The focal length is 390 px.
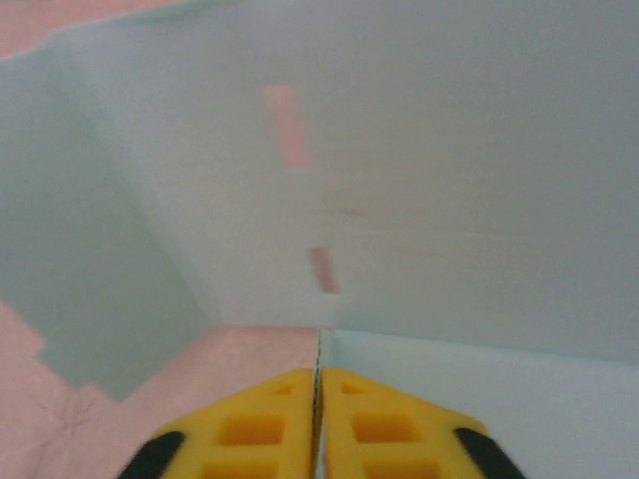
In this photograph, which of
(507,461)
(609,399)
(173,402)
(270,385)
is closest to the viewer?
(507,461)

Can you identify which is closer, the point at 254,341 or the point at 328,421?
the point at 328,421

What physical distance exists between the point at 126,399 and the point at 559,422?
0.148 meters

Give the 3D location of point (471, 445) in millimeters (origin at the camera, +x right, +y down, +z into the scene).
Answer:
(23, 31, 59)

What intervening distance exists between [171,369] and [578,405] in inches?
5.45

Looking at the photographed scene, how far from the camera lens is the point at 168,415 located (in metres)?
0.141

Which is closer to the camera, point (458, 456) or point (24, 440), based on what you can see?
point (458, 456)

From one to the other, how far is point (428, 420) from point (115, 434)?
0.415 feet

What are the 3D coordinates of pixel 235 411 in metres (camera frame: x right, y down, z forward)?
(-0.015, 0.031, 0.070)

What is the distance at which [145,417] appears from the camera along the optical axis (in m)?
0.142

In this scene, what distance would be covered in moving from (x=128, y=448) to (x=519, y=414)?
5.26 inches

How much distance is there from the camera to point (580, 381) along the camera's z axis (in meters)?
0.123

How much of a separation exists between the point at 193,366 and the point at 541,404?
119 mm

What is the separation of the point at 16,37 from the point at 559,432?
0.361m

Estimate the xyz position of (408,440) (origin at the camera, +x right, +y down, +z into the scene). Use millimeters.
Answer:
(16, 36, 69)

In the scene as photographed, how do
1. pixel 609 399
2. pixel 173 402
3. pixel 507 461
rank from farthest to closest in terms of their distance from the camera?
pixel 173 402, pixel 609 399, pixel 507 461

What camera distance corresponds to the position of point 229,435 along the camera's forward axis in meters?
0.068

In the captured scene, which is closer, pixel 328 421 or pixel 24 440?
pixel 328 421

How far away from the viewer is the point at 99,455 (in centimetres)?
13.9

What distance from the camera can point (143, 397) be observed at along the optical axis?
14.5 cm

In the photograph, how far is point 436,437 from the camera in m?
0.061

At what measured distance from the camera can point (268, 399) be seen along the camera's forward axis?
0.074 metres

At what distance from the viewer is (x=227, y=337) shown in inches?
5.85
